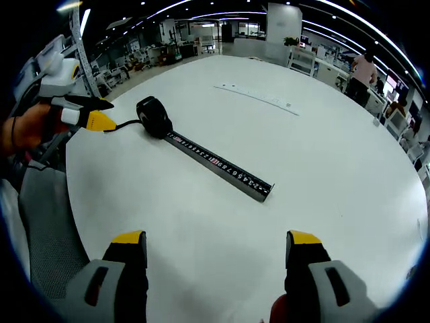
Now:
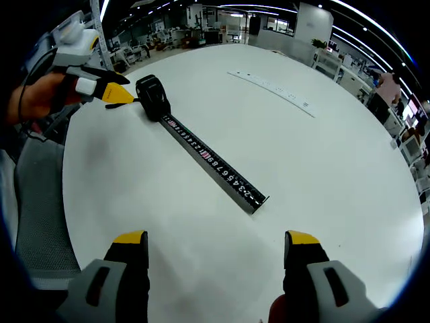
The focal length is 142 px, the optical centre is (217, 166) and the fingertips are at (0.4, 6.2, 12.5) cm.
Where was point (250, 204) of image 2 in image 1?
[261, 193]
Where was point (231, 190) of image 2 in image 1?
[243, 186]
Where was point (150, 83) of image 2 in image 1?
[151, 104]
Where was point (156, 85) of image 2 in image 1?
[157, 106]
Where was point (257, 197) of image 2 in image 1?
[265, 187]
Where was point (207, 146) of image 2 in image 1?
[214, 154]
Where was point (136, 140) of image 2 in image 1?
[145, 158]
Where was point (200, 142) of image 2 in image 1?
[207, 152]
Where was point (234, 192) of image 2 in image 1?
[246, 186]
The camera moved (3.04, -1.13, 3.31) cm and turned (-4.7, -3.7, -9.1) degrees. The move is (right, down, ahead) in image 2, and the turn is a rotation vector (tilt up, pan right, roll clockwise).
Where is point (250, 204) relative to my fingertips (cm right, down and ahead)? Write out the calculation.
Match in image 1: (261, 193)
Lens distortion: small
Corrected for the turn = (261, 193) rotated by (4.7, 3.7, 9.1) degrees = (267, 189)
Parallax in x = 267 - 250 = 17 px
Pixels from centre = 267 - 217 = 50 px
Depth = (focal length * move right - pixels from centre * move ahead) / parallax = (142 * 3.04 - 50 * 3.31) / 17 = (431.68 - 165.5) / 17 = 266.18 / 17 = 15.7 cm
Right of the camera = (x - centre x) * depth / focal length = (250 - 217) * 15.7 / 142 = 3.6 cm
Down from the camera = (y - centre y) * depth / focal length = (204 - 166) * 15.7 / 142 = 4.2 cm
From the fingertips = (right, down, depth) - fingertips = (3.6, 4.2, 15.7) - (0.4, 6.2, 12.5) = (3.2, -2.0, 3.2) cm
Would closing now pinch that exact spot? no
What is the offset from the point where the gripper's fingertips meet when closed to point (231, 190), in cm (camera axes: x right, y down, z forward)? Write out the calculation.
Match in image 1: (243, 186)
Lens distortion: small
Corrected for the turn = (243, 186) rotated by (4.7, 3.7, 9.1) degrees = (250, 179)
Parallax in x = 250 - 231 = 19 px
Pixels from centre = 250 - 217 = 33 px
Depth = (focal length * move right - pixels from centre * move ahead) / parallax = (142 * 3.04 - 33 * 3.31) / 19 = (431.68 - 109.23) / 19 = 322.45 / 19 = 17.0 cm
Right of the camera = (x - centre x) * depth / focal length = (231 - 217) * 17.0 / 142 = 1.7 cm
Down from the camera = (y - centre y) * depth / focal length = (190 - 166) * 17.0 / 142 = 2.9 cm
From the fingertips = (right, down, depth) - fingertips = (1.7, 2.9, 17.0) - (0.4, 6.2, 12.5) = (1.3, -3.3, 4.5) cm
Would closing now pinch that exact spot? no
